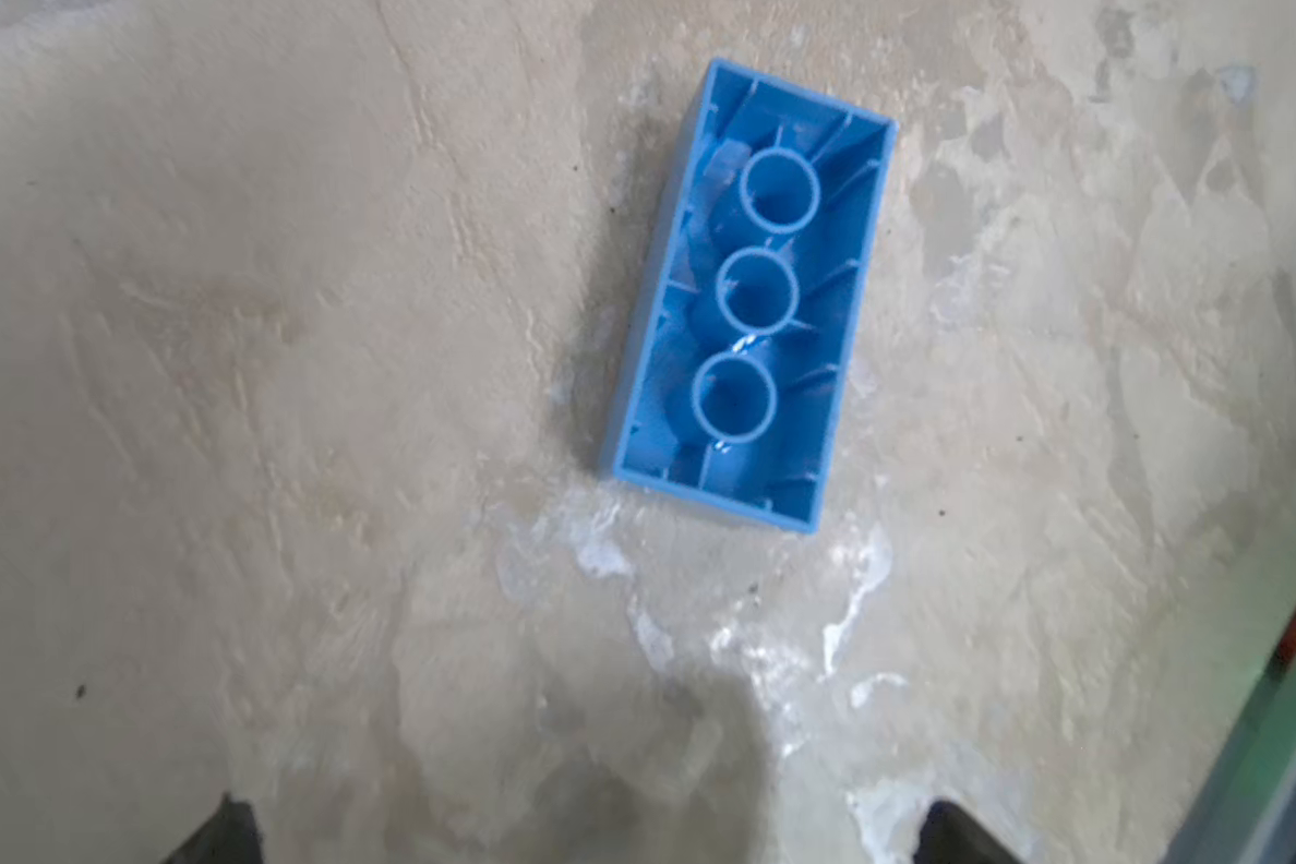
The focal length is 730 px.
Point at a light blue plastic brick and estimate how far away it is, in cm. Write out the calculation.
Position in the image: (755, 271)
Opposite edges: (645, 269), (857, 317)
Size in the image = √((857 − 645)² + (317 − 269)²) = 217 px
Actual size ≈ 3.3 cm
Depth = focal length × actual size / size in the image = 730 × 3.3 / 217 = 11.1 cm
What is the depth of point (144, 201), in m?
0.12
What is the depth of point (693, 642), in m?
0.13
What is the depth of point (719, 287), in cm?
11.2
